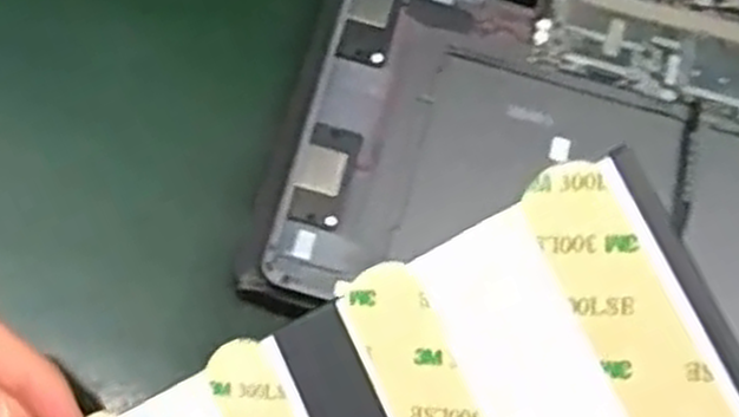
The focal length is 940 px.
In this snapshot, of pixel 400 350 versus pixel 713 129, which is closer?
pixel 400 350

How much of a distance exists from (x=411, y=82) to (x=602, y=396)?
0.537 feet

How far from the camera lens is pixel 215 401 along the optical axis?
0.244 m

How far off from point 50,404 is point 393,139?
15.0 cm

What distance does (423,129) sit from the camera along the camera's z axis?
343 mm

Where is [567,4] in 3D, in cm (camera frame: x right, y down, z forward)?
(7.1, -7.4, 36.3)

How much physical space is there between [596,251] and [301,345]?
7.5cm

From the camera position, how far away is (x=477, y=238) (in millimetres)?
225

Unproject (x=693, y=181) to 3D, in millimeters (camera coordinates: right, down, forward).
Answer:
(113, -9, 349)

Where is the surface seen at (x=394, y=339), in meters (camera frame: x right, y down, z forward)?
(0.006, 0.032, 0.230)

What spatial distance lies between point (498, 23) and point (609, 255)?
0.164 m

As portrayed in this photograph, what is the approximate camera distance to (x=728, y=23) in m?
0.368

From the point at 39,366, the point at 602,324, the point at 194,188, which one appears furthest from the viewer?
the point at 194,188

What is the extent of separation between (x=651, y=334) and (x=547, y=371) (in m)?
0.024

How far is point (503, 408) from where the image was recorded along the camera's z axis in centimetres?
22.1

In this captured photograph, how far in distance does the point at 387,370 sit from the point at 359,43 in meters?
0.153

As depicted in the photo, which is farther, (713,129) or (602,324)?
(713,129)

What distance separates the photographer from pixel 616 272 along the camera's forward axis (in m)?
0.214

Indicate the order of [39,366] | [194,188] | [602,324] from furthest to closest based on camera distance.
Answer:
[194,188], [39,366], [602,324]

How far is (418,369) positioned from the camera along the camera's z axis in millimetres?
227

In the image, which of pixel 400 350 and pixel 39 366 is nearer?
pixel 400 350

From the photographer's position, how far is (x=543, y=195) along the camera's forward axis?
219 millimetres

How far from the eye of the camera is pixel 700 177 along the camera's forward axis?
0.349m
